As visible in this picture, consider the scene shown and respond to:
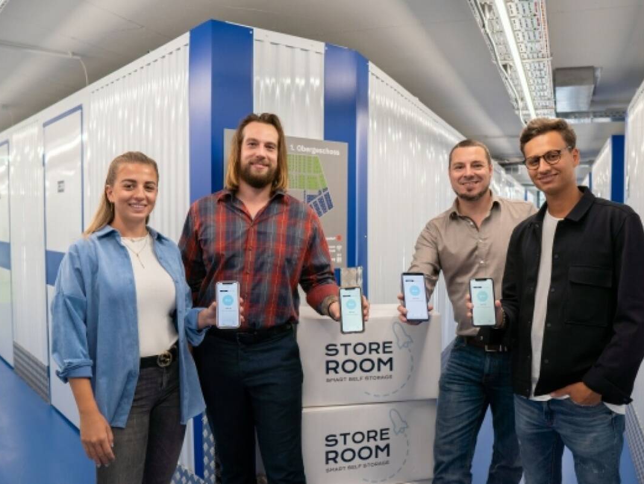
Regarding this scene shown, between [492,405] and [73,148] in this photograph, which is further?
[73,148]

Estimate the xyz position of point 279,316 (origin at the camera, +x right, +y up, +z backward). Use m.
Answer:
(-0.17, -0.30, -2.27)

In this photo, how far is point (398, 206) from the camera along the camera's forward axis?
4712 millimetres

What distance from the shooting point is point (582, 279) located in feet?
5.95

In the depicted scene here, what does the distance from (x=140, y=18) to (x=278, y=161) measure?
3109 millimetres

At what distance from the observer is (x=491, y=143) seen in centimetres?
1140

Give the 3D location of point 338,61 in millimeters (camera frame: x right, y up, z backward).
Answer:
(111, 1158, -3561)

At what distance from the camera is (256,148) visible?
2.29 metres

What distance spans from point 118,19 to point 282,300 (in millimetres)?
3636

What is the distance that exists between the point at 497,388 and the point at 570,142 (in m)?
1.09

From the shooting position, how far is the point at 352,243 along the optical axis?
3.67 meters

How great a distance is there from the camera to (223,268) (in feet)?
7.54

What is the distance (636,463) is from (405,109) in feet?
10.7

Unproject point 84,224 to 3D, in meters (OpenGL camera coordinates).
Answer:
(-1.81, 0.13, -4.32)

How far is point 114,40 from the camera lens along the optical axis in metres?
5.36

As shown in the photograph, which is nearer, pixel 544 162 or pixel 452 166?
pixel 544 162

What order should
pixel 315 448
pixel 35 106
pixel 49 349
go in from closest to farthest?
pixel 315 448 < pixel 49 349 < pixel 35 106

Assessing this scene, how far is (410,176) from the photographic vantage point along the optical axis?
503 centimetres

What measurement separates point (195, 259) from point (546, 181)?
1.46 m

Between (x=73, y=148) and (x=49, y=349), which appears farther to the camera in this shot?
(x=49, y=349)

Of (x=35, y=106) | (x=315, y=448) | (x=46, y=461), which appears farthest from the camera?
(x=35, y=106)

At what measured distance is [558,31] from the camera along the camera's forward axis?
499 centimetres

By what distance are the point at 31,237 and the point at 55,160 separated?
1.18m
